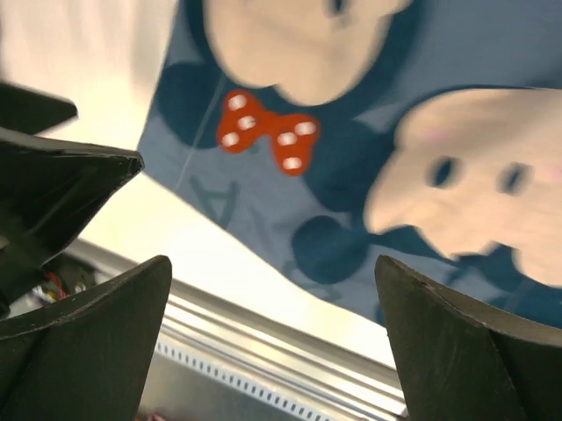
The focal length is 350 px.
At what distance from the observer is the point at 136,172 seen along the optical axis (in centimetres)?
22.2

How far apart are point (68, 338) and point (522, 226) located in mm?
270

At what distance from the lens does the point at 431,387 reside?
9.6 cm

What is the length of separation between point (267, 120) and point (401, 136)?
9.9cm

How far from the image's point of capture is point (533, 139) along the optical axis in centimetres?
20.7

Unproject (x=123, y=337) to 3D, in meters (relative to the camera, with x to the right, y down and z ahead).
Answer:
(-0.047, 0.037, 0.102)

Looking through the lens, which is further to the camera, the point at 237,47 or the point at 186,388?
the point at 186,388

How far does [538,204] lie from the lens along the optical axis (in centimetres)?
22.7

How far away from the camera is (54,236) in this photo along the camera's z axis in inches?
7.49

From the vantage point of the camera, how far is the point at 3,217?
0.165m

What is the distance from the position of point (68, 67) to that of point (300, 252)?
262 mm

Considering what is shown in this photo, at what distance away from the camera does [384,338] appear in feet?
1.095

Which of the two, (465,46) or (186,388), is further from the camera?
(186,388)

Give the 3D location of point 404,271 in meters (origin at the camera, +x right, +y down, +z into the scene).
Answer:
(0.043, 0.020, 0.120)

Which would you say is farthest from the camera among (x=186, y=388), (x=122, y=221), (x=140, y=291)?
(x=186, y=388)

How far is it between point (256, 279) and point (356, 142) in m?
0.176

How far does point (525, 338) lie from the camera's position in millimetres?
65

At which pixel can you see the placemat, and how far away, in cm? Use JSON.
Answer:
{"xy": [351, 167], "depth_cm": 25.7}
